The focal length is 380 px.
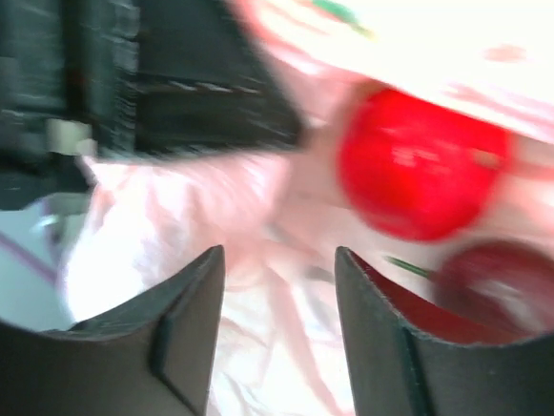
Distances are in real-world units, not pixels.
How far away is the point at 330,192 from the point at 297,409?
0.456 ft

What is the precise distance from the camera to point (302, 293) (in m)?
0.235

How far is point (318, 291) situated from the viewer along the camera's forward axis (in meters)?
0.232

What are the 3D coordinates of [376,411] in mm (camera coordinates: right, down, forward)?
(24, 49, 88)

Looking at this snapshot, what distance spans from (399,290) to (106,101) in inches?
3.97

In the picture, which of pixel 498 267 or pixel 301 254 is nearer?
pixel 498 267

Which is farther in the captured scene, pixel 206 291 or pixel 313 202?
pixel 313 202

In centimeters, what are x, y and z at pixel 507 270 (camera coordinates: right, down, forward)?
(11.5, 3.1, 18.3)

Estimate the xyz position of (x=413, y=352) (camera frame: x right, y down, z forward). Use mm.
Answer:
(23, 25, 63)

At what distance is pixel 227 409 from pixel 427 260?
17.0 centimetres

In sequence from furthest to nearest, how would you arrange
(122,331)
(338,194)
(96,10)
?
1. (338,194)
2. (96,10)
3. (122,331)

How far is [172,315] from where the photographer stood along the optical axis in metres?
0.084

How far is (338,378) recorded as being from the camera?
22.8 centimetres

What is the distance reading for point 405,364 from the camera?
0.220ft

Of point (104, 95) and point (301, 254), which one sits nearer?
point (104, 95)

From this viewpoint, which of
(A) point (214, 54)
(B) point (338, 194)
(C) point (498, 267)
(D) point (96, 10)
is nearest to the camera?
(D) point (96, 10)

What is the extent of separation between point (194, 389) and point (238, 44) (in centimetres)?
11.1

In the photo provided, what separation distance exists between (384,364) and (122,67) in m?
0.106

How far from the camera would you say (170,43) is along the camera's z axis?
11.5 centimetres

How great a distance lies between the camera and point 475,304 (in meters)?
0.187

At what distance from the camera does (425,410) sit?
6.3 cm

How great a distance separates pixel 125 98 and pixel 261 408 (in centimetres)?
21.5

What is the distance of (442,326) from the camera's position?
0.228 ft
